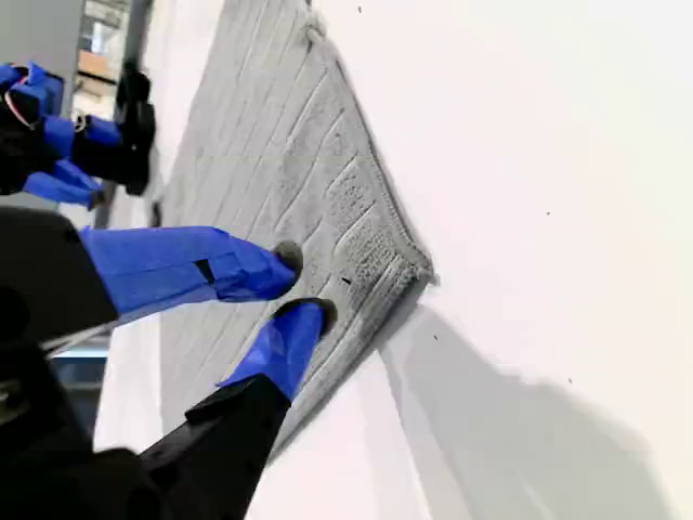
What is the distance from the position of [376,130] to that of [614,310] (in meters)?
0.102

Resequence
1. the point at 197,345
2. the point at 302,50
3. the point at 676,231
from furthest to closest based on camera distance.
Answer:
the point at 197,345
the point at 302,50
the point at 676,231

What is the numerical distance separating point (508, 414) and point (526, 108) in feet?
0.235

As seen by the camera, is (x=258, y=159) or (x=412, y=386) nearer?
(x=412, y=386)

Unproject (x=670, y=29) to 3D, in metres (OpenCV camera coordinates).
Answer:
(0.060, -0.043, 0.091)

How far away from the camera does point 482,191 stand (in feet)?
0.412

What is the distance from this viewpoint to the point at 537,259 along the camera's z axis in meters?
0.110

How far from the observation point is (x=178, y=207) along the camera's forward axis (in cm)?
41.2

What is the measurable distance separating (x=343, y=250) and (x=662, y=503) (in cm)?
11.5

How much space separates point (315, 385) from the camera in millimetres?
182

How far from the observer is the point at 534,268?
110 mm

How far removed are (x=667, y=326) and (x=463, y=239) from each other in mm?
53

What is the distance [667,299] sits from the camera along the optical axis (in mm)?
87

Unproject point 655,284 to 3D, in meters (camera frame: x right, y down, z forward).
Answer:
(0.055, 0.005, 0.089)

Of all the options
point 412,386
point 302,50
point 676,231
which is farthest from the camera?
point 302,50

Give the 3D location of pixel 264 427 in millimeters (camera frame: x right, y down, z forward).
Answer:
(-17, 33, 96)

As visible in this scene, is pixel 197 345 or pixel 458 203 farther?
pixel 197 345

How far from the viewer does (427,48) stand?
15.0 cm

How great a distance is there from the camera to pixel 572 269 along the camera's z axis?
0.337 feet

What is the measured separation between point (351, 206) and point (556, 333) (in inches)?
3.54

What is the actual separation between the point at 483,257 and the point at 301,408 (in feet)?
0.338

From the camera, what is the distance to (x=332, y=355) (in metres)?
0.175

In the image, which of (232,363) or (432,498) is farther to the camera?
(232,363)
